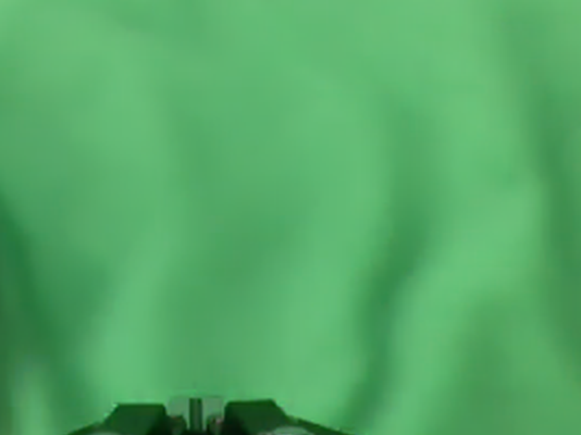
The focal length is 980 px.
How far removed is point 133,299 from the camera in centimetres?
34.2

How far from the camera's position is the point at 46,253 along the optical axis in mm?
344

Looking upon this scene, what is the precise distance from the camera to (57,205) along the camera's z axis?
34.1 cm

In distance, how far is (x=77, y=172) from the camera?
1.113 ft

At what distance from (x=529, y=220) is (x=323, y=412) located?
0.093 m

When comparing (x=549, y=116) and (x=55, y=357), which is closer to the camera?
(x=549, y=116)

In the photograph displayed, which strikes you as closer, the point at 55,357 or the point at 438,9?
the point at 438,9

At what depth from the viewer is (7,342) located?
350 millimetres

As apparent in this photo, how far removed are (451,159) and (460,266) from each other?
0.035 metres

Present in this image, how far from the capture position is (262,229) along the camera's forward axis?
13.14 inches

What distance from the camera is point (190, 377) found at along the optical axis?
0.343 meters

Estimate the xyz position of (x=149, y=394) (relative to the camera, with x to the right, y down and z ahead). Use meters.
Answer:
(-0.049, 0.062, 0.346)

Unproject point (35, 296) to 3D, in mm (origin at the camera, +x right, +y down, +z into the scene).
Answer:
(-90, 28, 346)

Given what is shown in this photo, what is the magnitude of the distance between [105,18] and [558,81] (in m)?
0.151

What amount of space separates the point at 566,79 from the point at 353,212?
0.079 m

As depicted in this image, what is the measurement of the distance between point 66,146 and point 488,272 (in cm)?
14.9

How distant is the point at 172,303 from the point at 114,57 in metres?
0.087

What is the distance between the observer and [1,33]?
336 millimetres

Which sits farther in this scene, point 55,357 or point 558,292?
point 55,357

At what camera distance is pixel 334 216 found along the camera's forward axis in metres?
0.330

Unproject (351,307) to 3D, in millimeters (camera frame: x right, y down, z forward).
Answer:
(20, 30, 333)
